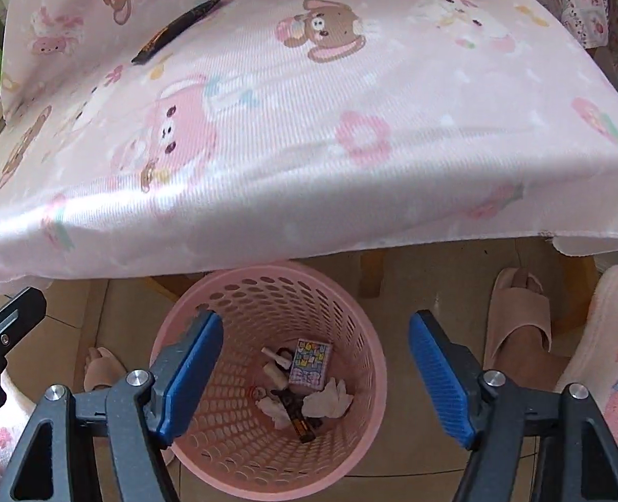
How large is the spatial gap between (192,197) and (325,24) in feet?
0.429

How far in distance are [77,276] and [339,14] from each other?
21.6 centimetres

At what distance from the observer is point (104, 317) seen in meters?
0.573

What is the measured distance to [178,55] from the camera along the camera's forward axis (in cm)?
16.4

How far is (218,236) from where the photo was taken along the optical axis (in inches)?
4.34

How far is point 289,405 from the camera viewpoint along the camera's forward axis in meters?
0.438

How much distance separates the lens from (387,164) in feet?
0.314

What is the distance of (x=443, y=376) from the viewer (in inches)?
3.09

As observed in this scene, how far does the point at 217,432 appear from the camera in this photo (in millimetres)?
325

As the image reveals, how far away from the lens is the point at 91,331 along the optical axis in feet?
1.765

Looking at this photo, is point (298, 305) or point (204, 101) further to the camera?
point (298, 305)

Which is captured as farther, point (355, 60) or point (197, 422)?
point (197, 422)

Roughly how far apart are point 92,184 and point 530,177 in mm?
183

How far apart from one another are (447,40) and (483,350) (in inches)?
17.97

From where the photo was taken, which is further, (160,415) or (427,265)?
(427,265)

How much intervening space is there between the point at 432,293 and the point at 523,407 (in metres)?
0.456

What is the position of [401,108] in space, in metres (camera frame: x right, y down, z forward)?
(0.035, -0.053, 0.105)

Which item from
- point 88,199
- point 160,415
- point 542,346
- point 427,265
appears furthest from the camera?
point 427,265

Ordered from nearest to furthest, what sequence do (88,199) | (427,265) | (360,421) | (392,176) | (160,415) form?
1. (160,415)
2. (392,176)
3. (88,199)
4. (360,421)
5. (427,265)

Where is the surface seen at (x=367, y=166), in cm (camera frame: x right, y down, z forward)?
(1.9, -2.7, 9.7)

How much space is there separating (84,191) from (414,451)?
0.500 meters

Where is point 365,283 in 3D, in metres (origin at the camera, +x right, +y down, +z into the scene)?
(0.083, 0.049, 0.462)

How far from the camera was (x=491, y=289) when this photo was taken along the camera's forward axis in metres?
0.469
